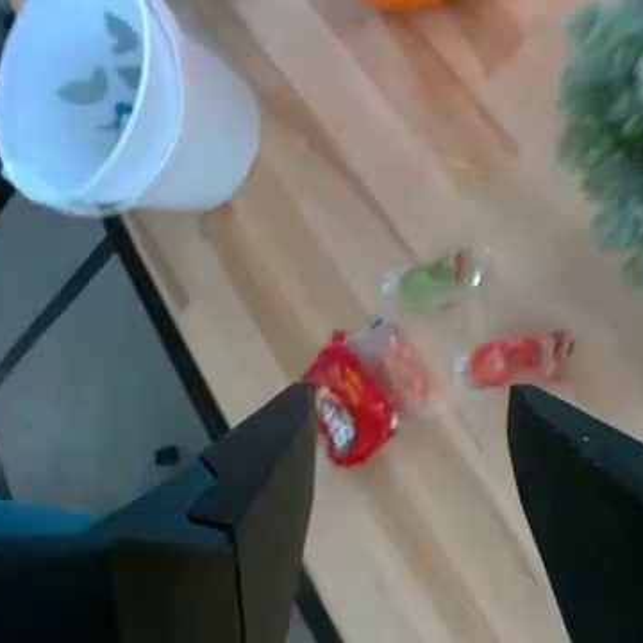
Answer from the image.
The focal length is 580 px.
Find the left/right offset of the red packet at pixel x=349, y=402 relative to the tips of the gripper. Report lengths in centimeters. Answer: left by 2.5
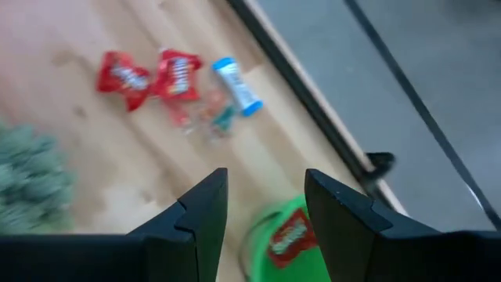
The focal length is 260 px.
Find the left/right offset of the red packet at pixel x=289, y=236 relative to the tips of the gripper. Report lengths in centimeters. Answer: right by 4.9
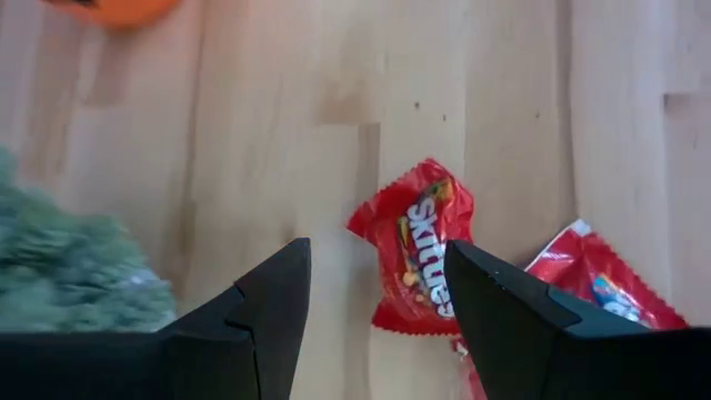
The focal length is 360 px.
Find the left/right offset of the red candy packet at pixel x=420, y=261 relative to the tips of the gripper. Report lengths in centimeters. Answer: right by 1.8
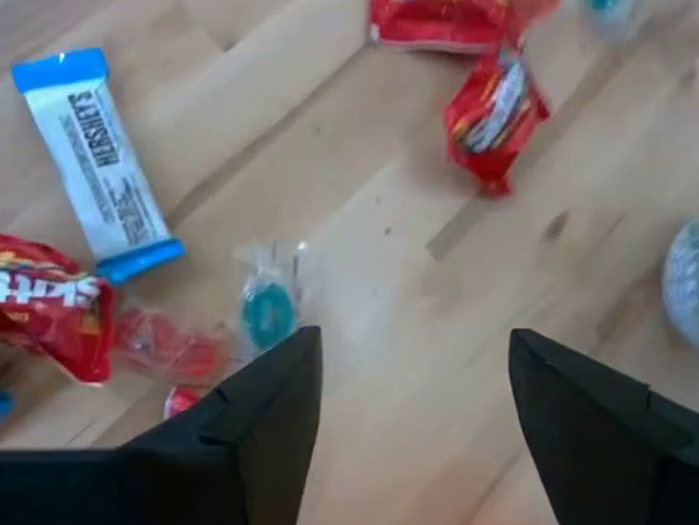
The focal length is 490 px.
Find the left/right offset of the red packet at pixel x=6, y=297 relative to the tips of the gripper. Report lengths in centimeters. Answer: left by 13.7
